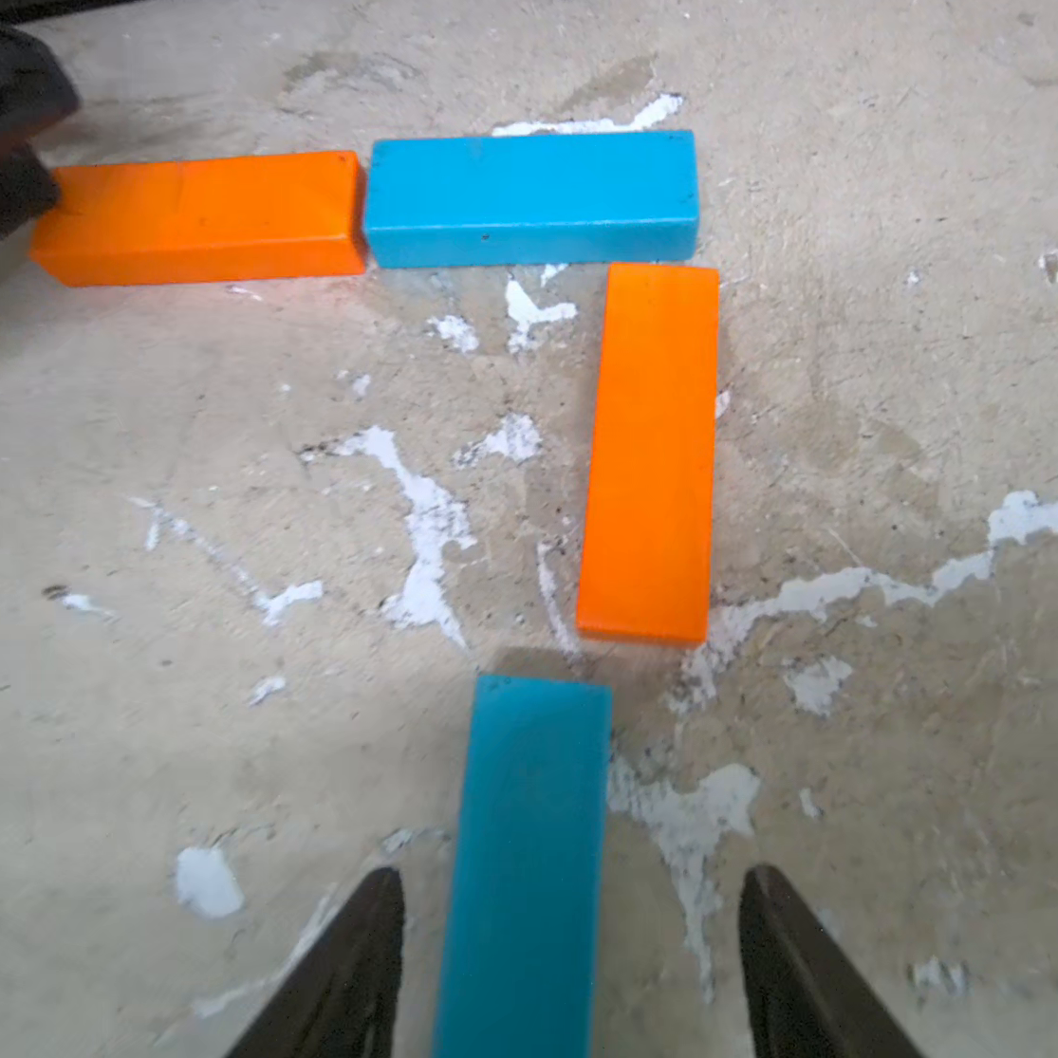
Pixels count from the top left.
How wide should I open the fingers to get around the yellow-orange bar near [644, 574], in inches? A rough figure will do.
1 inch
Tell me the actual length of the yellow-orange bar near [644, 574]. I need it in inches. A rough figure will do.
4 inches
